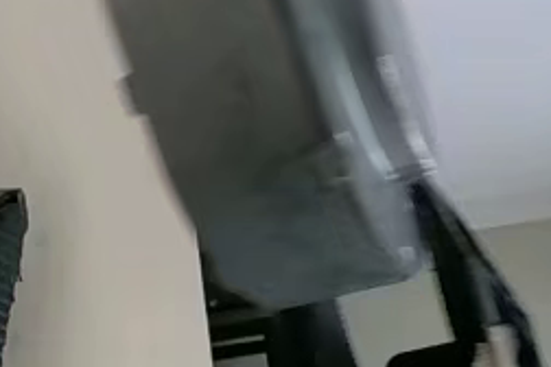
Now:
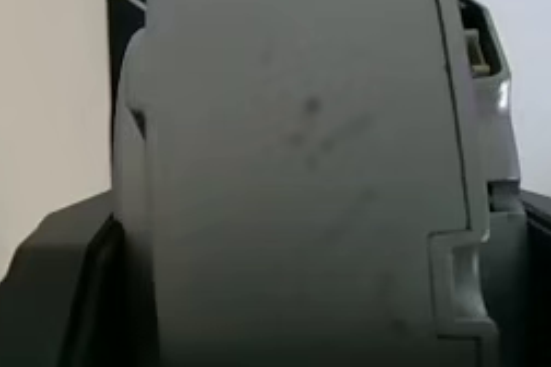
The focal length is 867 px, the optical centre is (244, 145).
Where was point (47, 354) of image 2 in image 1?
on the gripper
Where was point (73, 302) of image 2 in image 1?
on the gripper
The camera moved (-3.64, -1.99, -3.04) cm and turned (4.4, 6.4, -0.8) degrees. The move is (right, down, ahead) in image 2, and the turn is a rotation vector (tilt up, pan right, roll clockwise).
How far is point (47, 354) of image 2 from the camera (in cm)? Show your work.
In image 1: it moves with the camera, so can't triangulate
Estimated depth ≈ 6.7 cm
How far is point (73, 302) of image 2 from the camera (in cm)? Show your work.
In image 1: it moves with the camera, so can't triangulate
Estimated depth ≈ 7.3 cm
